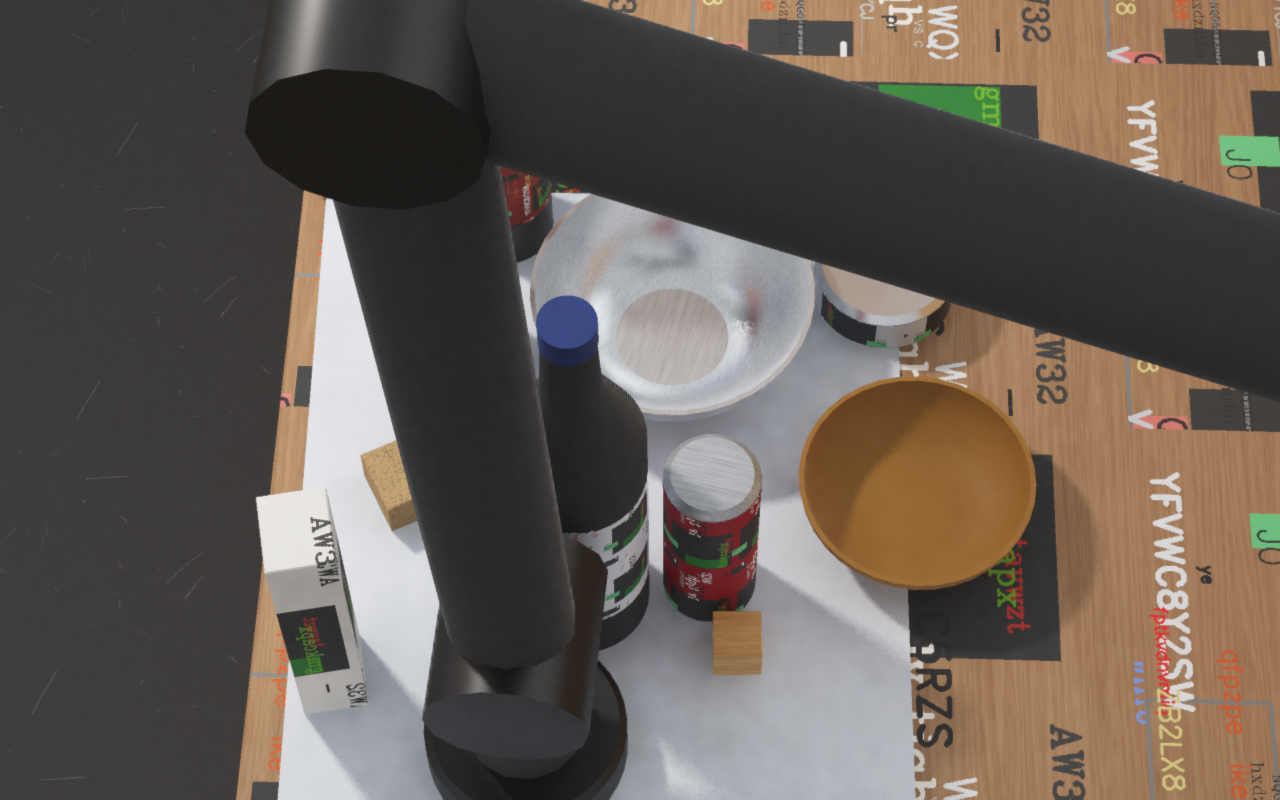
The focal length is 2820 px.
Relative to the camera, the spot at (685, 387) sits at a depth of 5.5 feet.
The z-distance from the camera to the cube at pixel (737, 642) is 5.2 feet.
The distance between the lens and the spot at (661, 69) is 3.2 feet.
